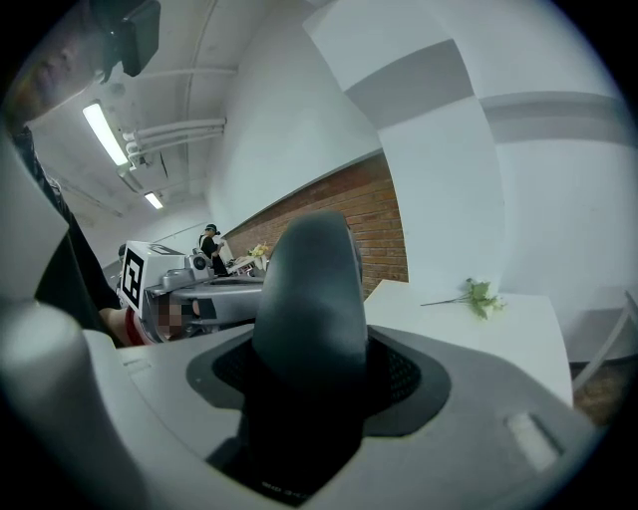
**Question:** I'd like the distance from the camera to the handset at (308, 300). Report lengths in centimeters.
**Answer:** about 7.3 centimeters

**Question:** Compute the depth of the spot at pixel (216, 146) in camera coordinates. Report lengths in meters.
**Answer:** about 1.913 meters

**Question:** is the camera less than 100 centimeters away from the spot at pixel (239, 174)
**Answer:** no

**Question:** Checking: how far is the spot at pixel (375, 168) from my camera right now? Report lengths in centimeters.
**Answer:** about 74.4 centimeters

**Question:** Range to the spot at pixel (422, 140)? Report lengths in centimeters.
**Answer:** about 40.3 centimeters

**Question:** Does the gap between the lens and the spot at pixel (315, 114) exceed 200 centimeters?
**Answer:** no

